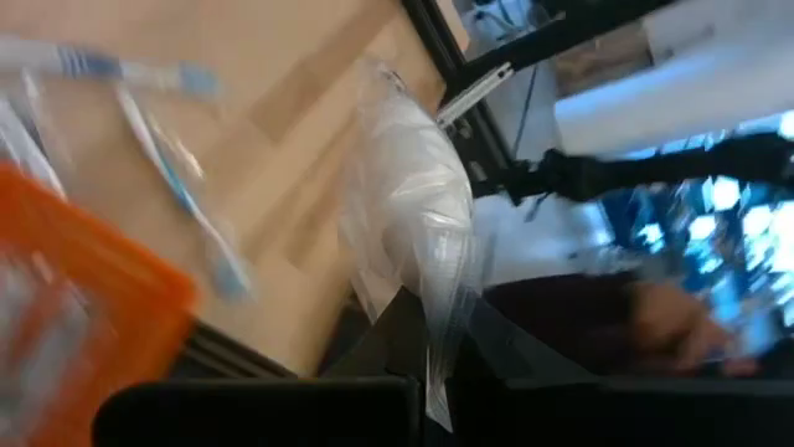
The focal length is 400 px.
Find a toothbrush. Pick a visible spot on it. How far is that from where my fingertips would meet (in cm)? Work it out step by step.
Where the fingertips would meet: pixel (436, 298), depth ≈ 11.0 cm
Toothbrush: pixel (232, 283), depth ≈ 31.4 cm
Ahead = object depth - fingertip depth = 31.4 - 11.0 = 20.4 cm
Right of the fingertips ≈ -14.1 cm
Down from the fingertips ≈ 2.5 cm
Total distance = sqrt(ahead^2 + right^2 + down^2) = sqrt(20.4^2 + (-14.1)^2 + 2.5^2) = 24.9 cm
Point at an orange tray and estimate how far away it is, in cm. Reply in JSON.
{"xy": [137, 291], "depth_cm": 23.3}
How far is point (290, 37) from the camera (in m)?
0.412
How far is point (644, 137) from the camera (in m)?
4.046
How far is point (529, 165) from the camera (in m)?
0.786
